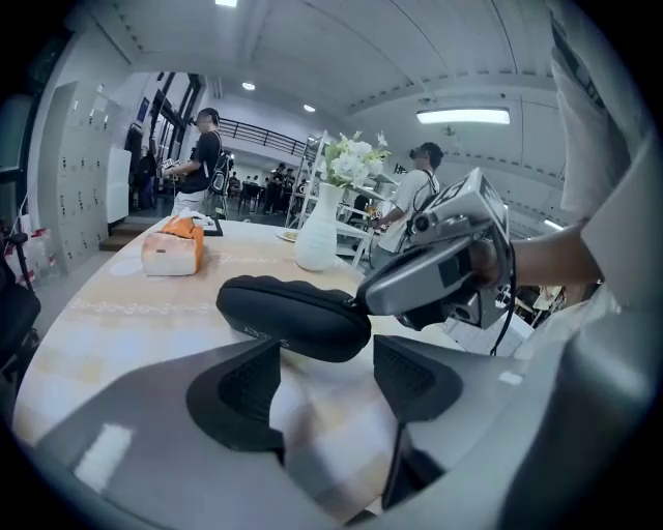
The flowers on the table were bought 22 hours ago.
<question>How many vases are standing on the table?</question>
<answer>One</answer>
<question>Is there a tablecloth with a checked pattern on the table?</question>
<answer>Yes, the table is covered with a checked cloth.</answer>
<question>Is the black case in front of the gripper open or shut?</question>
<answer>Shut</answer>
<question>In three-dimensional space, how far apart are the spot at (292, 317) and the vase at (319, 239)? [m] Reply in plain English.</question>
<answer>Roughly 0.256 metres in a straight line.</answer>
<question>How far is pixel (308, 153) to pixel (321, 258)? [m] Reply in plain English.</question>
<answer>I'd say 2.765 metres.</answer>
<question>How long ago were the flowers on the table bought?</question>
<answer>22 hours ago</answer>
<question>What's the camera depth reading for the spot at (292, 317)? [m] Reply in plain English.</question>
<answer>About 0.104 metres.</answer>
